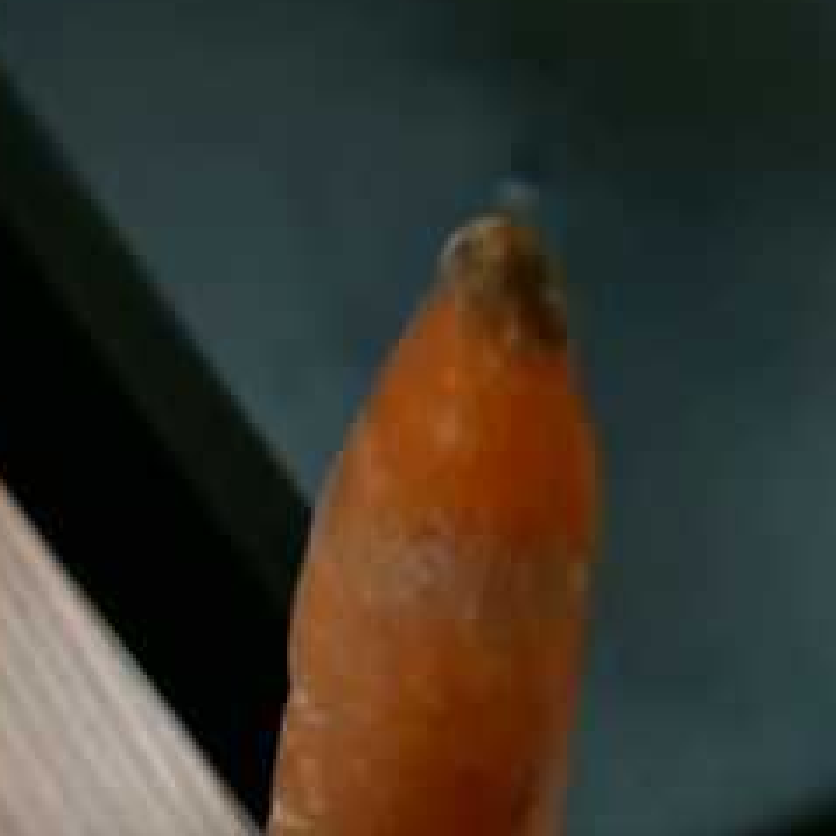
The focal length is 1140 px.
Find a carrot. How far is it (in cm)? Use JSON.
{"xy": [456, 519], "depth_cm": 6.8}
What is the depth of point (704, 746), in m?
0.211
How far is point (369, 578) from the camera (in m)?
0.070
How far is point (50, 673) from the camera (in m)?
0.246
